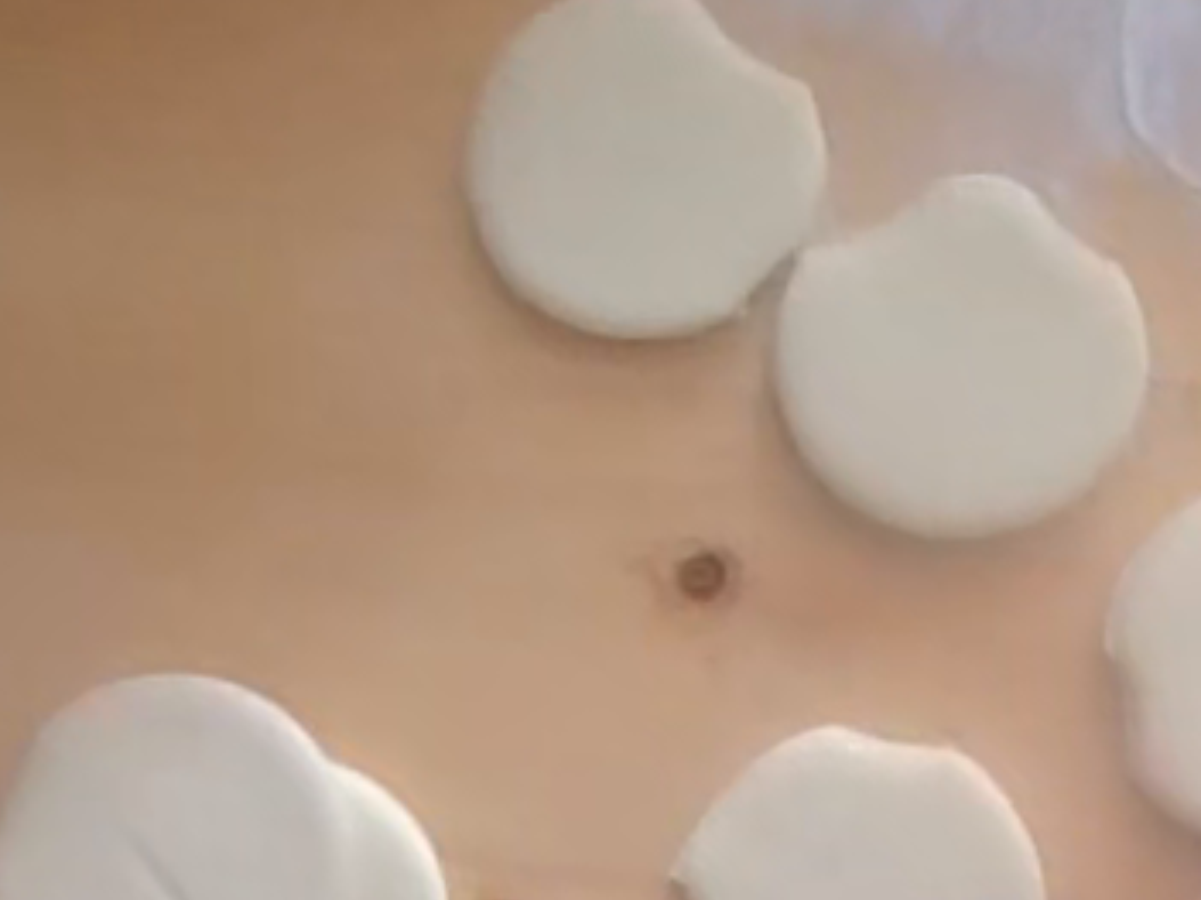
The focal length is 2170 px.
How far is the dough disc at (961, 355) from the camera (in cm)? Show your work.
Edge pixels: (772, 358), (1150, 358)
Real span ≈ 7.5 cm
Span in the image = 1150 - 772 = 378 px
Distance from the camera = focal length * real span / span in the image = 2170 * 7.5 / 378 = 43.1 cm
